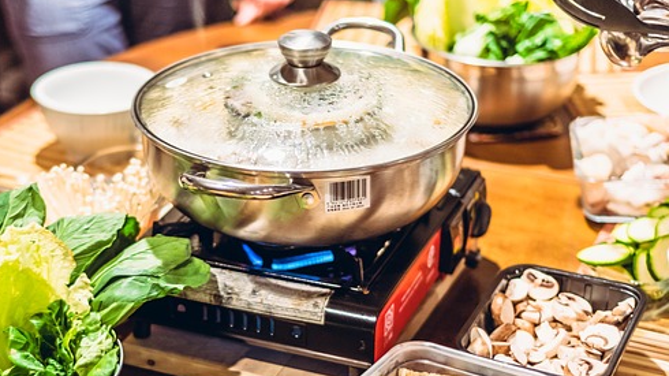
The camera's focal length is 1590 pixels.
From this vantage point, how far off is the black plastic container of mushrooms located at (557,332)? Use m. ~1.47 m
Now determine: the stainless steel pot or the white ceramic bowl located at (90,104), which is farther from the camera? The white ceramic bowl
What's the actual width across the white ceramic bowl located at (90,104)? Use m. ~0.14 m
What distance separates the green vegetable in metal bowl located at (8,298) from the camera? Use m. ~1.37 m
